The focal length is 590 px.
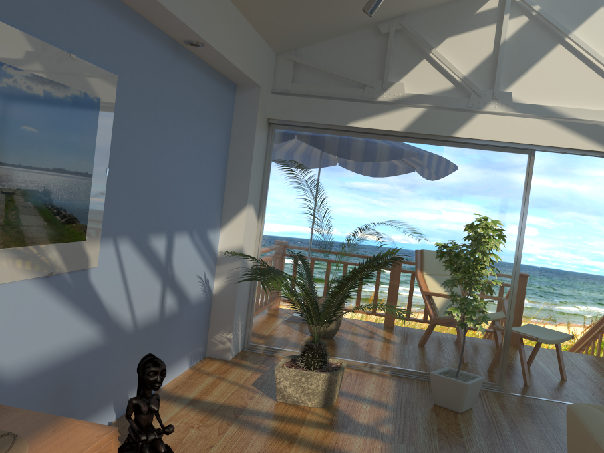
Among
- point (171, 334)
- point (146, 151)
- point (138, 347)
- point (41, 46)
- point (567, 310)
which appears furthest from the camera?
point (567, 310)

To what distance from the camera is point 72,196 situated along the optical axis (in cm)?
262

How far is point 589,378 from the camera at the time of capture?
554cm

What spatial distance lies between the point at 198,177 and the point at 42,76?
186 centimetres

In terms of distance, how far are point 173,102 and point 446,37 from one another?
7.97 feet

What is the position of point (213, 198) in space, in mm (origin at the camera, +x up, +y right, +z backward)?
(212, -674, -4492)

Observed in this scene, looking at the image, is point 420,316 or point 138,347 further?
point 420,316

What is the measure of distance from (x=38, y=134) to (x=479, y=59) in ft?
11.8

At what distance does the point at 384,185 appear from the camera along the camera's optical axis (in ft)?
16.2

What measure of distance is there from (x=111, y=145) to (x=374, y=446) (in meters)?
2.19

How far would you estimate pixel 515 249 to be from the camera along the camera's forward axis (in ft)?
15.6

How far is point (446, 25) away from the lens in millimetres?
4781

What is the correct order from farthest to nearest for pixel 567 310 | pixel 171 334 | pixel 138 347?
pixel 567 310 > pixel 171 334 > pixel 138 347

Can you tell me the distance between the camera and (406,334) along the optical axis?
4.92 metres

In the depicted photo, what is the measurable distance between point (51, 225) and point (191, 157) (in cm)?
157

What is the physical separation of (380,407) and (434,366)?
1.00 m

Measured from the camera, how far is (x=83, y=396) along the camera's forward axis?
117 inches

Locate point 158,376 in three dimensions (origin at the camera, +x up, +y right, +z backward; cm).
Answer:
(-72, -69, -286)

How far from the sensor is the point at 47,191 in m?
2.44

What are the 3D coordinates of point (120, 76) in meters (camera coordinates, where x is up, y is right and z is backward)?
(0.74, -0.89, -2.91)

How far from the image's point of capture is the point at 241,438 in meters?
3.29

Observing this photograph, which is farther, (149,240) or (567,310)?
(567,310)
